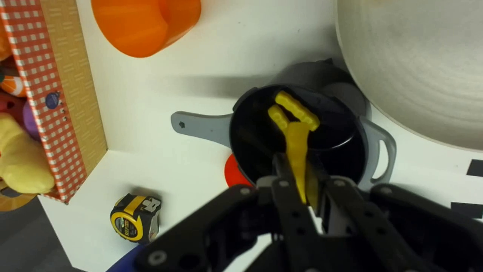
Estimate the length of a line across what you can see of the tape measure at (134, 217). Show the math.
True size ~ 7.5 cm
Opposite edges: (132, 241), (137, 195)
Size in the image = sqrt((137 - 132)**2 + (241 - 195)**2) = 46 px
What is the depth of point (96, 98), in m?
0.389
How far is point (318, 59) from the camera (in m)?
0.266
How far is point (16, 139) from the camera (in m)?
0.353
